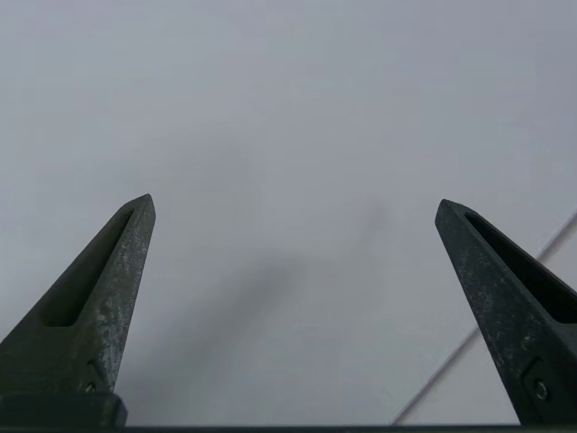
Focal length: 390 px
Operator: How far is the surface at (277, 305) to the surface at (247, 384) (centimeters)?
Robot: 6.0 cm.
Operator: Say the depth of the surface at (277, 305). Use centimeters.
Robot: 27.7 cm.
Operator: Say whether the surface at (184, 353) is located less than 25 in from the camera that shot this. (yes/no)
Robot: Yes.
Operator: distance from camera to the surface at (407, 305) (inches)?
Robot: 11.2 in.
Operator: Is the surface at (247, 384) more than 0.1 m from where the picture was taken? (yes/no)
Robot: Yes.
